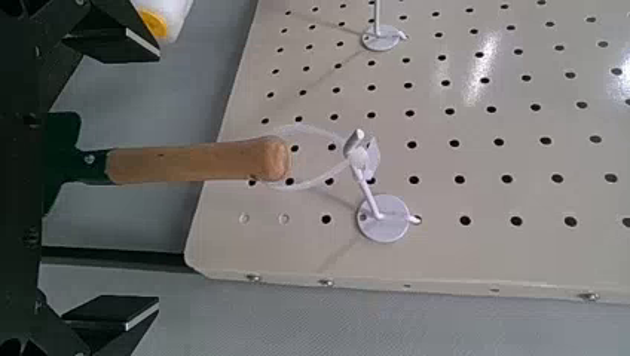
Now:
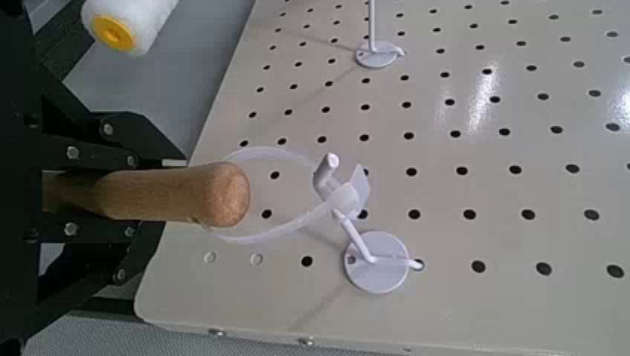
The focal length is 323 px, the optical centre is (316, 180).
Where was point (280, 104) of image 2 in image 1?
[294, 85]
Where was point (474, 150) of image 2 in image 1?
[465, 126]
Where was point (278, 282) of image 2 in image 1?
[303, 236]
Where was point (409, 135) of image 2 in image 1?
[410, 113]
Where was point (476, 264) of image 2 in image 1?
[463, 219]
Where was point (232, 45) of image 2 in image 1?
[243, 26]
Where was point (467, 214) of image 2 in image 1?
[457, 179]
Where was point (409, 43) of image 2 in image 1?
[410, 27]
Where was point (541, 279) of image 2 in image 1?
[514, 229]
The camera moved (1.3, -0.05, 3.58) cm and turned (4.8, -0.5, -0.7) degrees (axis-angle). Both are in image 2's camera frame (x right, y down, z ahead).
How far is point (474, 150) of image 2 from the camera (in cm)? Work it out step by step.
In image 1: (465, 126)
Lens distortion: small
Without the rotation = (465, 126) rotated by (-4.8, 0.5, 0.7) degrees = (467, 155)
Parallax in x = 467 - 474 = -7 px, too small to triangulate
Depth ≈ 19.6 cm
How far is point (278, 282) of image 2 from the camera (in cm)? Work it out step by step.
In image 1: (303, 236)
Lens distortion: small
Without the rotation = (303, 236) rotated by (-4.8, 0.5, 0.7) degrees = (305, 264)
Parallax in x = 305 - 278 = 27 px
Pixels from centre = 305 - 316 = -11 px
Depth = (focal length * move right - pixels from centre * move ahead) / parallax = (323 * 1.3 - (-11) * 3.58) / 27 = (419.9 - (-39.38)) / 27 = 459.28 / 27 = 17.0 cm
